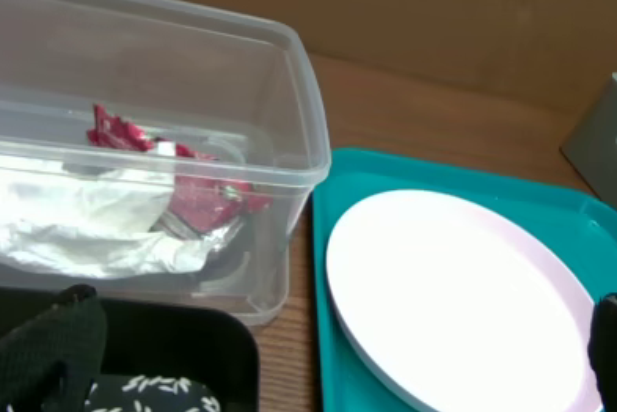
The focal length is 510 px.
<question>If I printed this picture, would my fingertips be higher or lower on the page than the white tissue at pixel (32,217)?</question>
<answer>lower</answer>
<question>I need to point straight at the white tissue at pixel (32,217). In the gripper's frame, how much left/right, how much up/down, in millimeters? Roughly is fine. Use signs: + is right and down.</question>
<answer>-154, 73</answer>
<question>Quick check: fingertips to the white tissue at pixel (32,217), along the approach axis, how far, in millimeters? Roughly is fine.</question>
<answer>132</answer>
